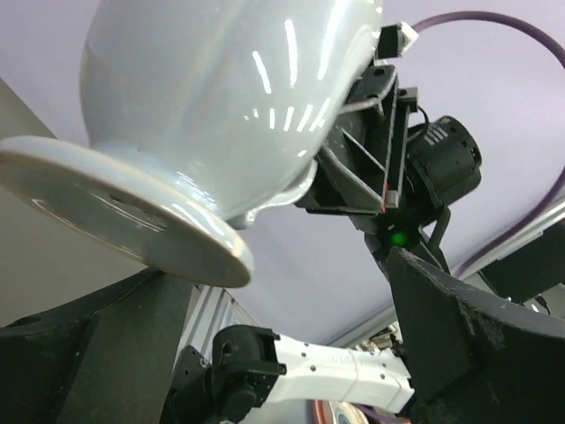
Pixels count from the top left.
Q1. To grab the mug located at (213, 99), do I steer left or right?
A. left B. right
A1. A

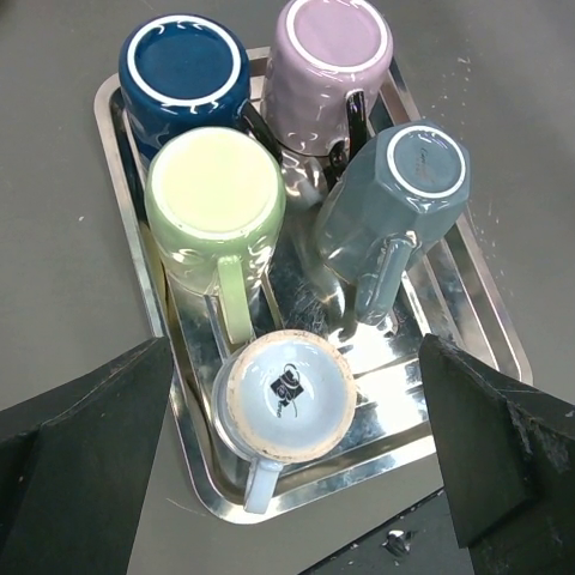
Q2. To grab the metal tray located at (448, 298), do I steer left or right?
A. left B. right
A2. B

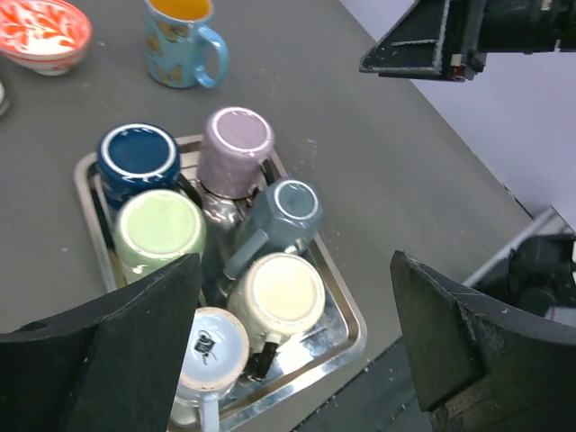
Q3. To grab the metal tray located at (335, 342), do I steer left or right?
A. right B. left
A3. A

